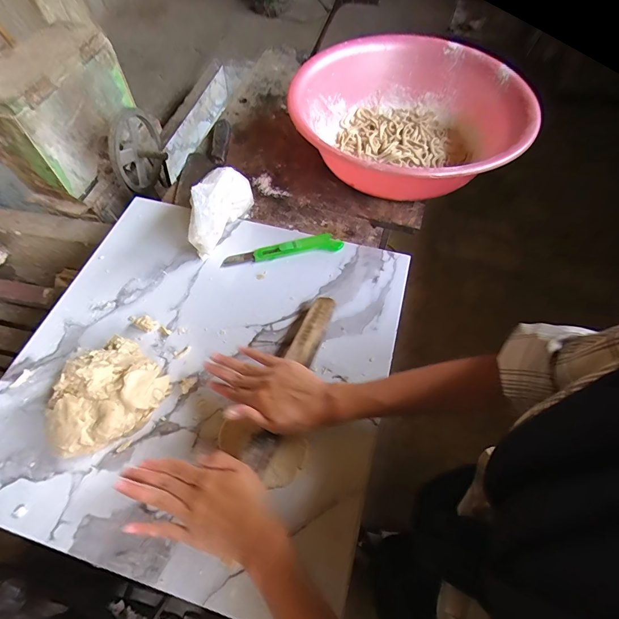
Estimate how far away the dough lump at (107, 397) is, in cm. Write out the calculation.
Edge pixels: (49, 437), (169, 375)
Real size ~ 16.0 cm
Size in pixels = sqrt((169 - 49)**2 + (437 - 375)**2) = 135 px
Focal length ~ 350 px
Depth = focal length * real size / size in pixels = 350 * 16.0 / 135 = 41.5 cm
